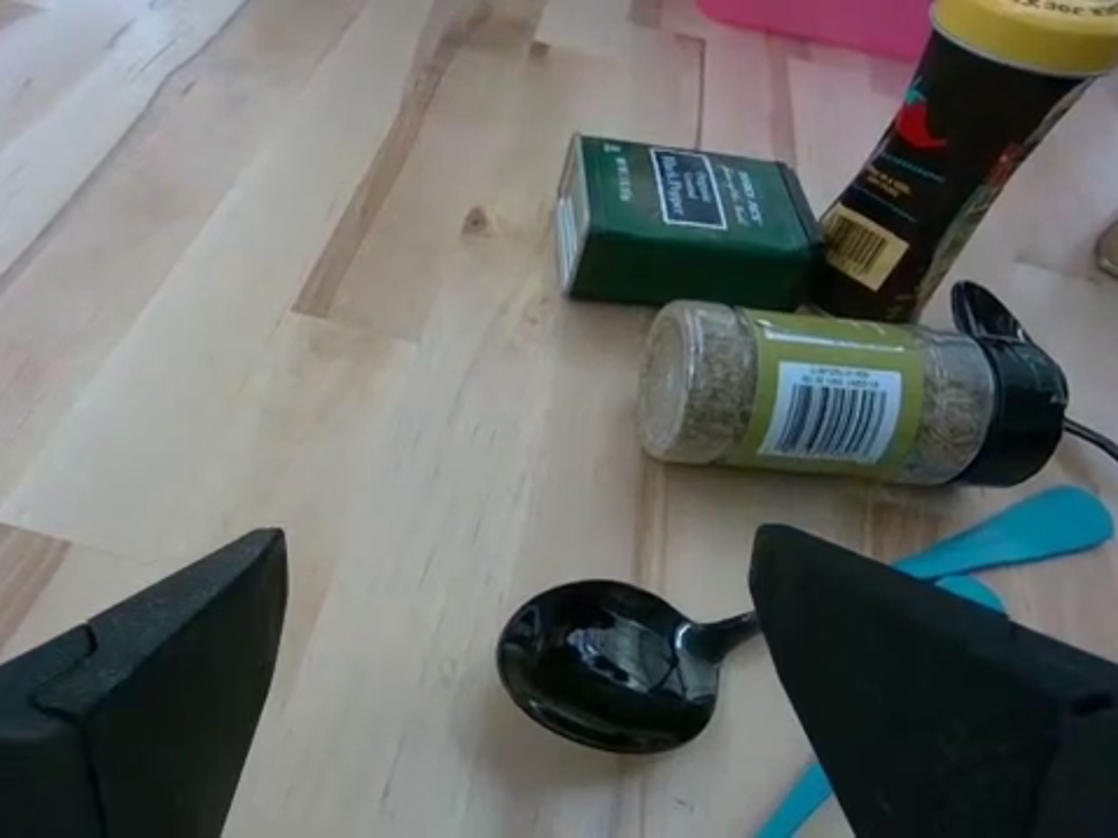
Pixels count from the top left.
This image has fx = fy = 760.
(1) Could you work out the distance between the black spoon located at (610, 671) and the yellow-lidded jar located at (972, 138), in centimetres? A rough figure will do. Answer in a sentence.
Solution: The direct distance between the black spoon located at (610, 671) and the yellow-lidded jar located at (972, 138) works out to 18 centimetres.
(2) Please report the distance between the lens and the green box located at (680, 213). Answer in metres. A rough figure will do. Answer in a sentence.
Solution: Seen from the camera, the green box located at (680, 213) lies at a depth of 0.25 metres.
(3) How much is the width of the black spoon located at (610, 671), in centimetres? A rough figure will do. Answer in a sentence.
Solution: A gripper closing on the black spoon located at (610, 671) needs an opening of about 4 centimetres.
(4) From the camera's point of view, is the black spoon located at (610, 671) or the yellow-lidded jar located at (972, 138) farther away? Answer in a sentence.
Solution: Checking the yellow-lidded jar located at (972, 138) against the black spoon located at (610, 671), the farther from the camera turns out to be the yellow-lidded jar.
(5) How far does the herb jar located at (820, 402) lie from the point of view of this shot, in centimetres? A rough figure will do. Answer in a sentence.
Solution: The distance between the lens and the herb jar located at (820, 402) is 19 centimetres.
